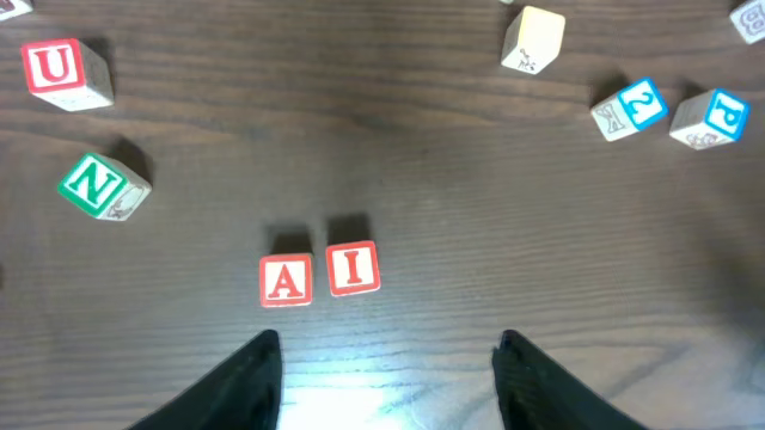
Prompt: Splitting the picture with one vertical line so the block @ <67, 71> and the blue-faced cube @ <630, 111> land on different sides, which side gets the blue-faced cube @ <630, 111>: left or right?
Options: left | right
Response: right

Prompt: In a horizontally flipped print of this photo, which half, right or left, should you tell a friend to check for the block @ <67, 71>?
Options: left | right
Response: right

